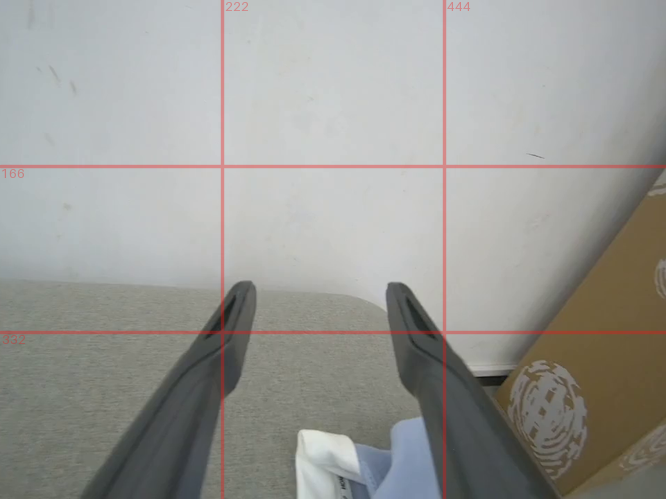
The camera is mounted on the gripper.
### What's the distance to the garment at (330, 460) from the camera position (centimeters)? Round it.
25 centimeters

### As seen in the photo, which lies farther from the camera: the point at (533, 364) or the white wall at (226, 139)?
the point at (533, 364)

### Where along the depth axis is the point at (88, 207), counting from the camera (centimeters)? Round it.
44 centimeters

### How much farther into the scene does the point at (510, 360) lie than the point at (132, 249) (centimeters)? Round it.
38 centimeters

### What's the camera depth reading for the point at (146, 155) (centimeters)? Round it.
43 centimeters

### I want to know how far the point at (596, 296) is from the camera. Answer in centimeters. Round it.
62 centimeters

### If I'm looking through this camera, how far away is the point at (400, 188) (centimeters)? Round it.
54 centimeters

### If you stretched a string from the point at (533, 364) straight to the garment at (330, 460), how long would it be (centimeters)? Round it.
64 centimeters

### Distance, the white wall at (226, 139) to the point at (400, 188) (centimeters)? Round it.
27 centimeters

